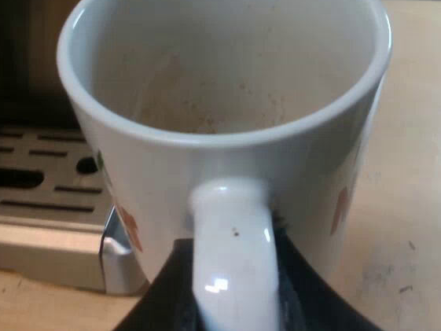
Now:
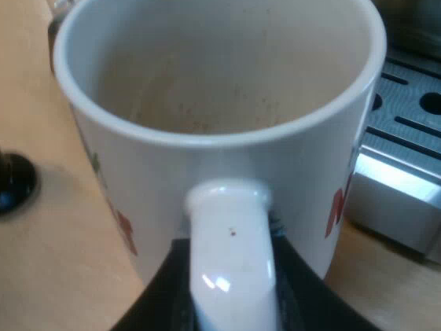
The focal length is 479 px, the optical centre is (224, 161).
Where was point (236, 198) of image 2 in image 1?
moved
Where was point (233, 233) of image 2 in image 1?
moved
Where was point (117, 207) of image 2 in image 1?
moved
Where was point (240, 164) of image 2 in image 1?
moved
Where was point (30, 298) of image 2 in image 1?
out of view
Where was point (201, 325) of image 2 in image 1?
moved
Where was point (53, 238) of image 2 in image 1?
out of view
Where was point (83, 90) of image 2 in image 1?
moved
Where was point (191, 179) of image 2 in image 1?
moved
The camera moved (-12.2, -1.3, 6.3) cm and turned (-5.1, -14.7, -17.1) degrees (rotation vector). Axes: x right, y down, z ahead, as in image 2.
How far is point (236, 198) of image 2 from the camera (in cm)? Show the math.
In image 1: it moved, so can't triangulate
Depth by eye: about 10.4 cm
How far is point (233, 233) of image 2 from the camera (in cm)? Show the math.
In image 1: it moved, so can't triangulate
Depth by eye: about 9.7 cm
